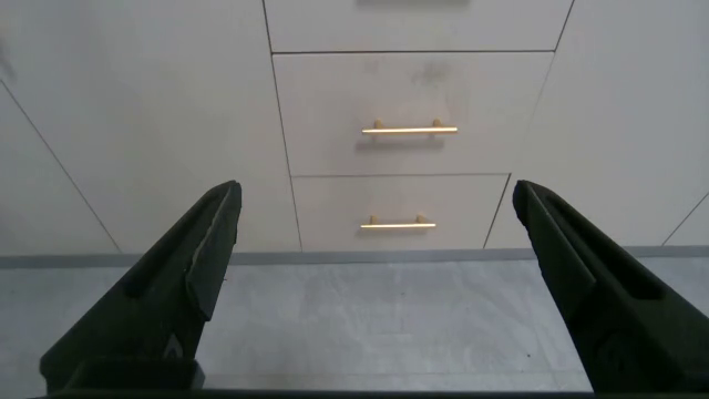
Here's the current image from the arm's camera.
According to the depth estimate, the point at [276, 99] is 56.6 cm from the camera.
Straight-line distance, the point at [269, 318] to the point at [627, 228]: 82.8 cm.
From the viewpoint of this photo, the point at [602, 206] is 77.3 cm away.
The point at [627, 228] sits 83.3 cm from the camera.
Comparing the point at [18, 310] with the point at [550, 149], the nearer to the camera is the point at [550, 149].
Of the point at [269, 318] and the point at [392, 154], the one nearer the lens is the point at [392, 154].
